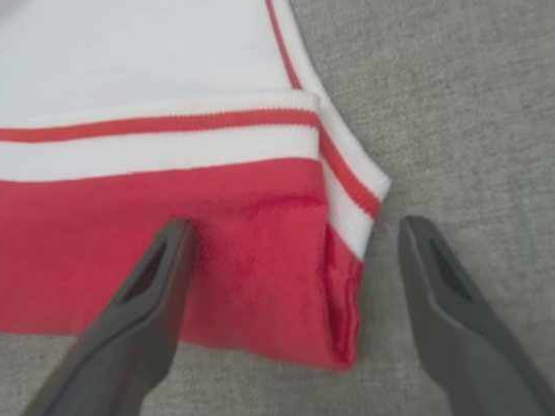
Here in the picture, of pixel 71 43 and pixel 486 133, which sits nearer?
pixel 486 133

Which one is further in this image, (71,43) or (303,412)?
(71,43)

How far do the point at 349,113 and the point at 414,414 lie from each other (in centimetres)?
6.4

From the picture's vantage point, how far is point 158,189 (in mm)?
114

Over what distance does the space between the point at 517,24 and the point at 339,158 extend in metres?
0.05

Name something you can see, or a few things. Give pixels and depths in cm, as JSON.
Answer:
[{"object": "white sleeve", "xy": [65, 5], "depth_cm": 14.9}]

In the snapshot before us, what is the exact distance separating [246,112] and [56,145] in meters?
0.05

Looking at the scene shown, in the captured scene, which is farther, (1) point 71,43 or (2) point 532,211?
(1) point 71,43

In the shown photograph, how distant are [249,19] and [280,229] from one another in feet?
0.19

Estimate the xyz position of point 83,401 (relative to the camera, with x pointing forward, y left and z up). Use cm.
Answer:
(6.8, 2.5, -2.5)

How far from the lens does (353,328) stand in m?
0.10

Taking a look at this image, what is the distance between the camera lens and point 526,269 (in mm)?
88

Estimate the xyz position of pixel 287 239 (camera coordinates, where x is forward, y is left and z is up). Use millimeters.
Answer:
(104, -2, -6)

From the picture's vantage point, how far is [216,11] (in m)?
0.13

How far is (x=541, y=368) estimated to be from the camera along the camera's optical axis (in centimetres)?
8.4

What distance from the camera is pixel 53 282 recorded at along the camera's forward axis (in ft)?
0.41

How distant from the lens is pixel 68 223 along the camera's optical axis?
0.12 m

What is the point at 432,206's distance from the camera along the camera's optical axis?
100 millimetres
